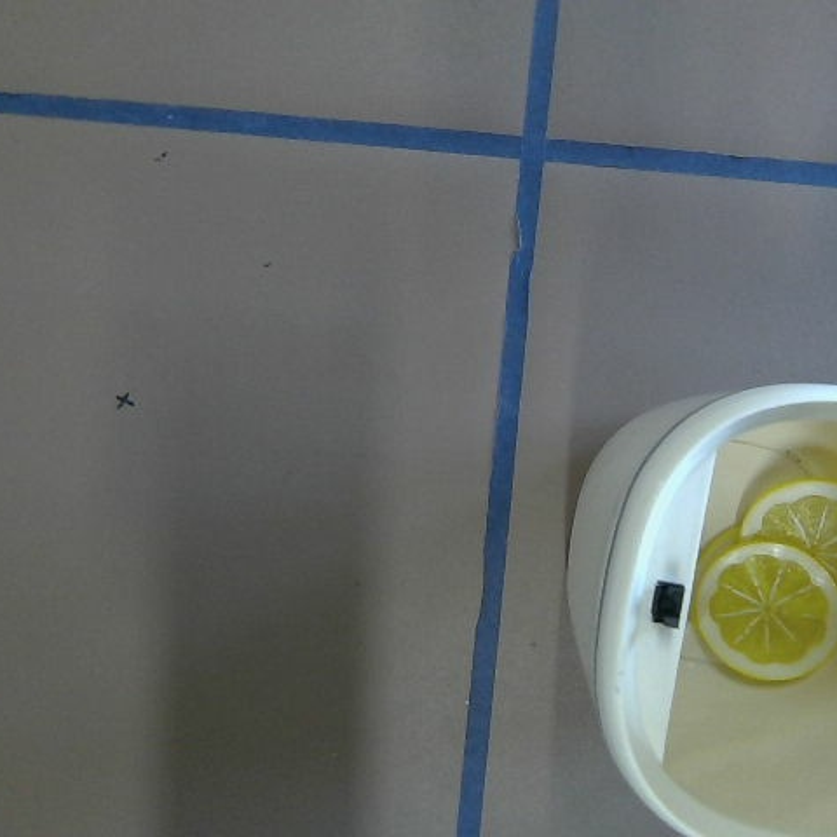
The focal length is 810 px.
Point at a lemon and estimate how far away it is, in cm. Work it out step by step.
Pixel: (766, 600)
Edge pixels: (738, 672), (798, 550)
Size in pixels = sqrt((798 - 738)^2 + (672 - 550)^2) = 136 px
True size ≈ 5.8 cm
Distance = focal length * true size / size in pixels = 810 * 5.8 / 136 = 34.5 cm
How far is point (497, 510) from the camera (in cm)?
35.4
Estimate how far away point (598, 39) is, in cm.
34.9
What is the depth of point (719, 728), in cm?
34.0
